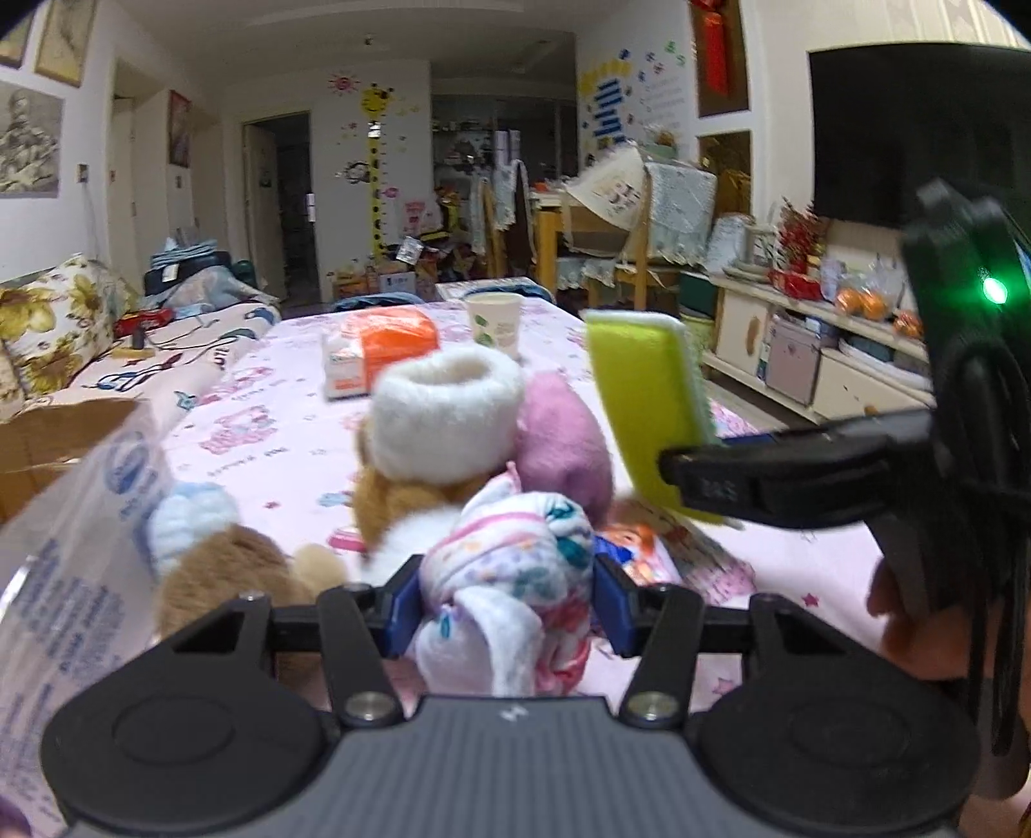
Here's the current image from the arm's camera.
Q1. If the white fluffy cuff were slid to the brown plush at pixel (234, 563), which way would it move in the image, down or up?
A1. down

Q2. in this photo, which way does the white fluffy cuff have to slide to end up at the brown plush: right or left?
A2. left

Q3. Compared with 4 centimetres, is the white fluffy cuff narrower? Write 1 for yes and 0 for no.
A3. 0

